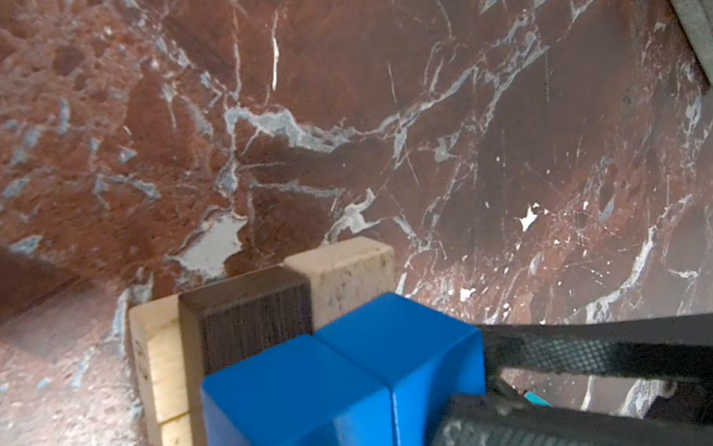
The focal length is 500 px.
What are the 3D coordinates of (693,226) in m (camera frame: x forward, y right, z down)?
(0.383, 0.234, 0.001)

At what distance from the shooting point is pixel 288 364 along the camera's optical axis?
0.374 ft

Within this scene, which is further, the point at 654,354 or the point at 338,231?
the point at 338,231

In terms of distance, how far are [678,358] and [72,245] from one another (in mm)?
148

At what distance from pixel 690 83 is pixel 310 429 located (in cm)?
35.1

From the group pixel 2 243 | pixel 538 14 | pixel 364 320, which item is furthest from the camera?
pixel 538 14

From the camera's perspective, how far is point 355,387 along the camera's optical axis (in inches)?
4.16

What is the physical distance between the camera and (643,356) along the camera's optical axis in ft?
0.436

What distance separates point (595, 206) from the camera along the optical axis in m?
0.283

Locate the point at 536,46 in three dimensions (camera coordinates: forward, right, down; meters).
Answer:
(0.226, 0.077, -0.073)

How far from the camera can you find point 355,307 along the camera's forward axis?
138 mm

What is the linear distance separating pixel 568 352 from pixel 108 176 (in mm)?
122

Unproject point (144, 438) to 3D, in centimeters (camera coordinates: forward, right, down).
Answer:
(13.5, -5.9, 5.5)

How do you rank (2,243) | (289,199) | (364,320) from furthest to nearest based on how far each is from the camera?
(289,199) > (364,320) > (2,243)

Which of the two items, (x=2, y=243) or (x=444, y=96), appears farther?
(x=444, y=96)

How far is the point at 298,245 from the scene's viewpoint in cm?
15.9

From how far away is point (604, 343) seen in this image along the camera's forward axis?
0.133 metres

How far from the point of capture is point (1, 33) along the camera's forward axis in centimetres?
9.8

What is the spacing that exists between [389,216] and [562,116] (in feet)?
0.381

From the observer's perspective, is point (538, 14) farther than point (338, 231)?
Yes

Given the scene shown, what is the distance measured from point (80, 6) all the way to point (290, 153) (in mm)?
67

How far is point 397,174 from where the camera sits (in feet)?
0.599

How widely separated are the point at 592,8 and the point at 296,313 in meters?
0.214
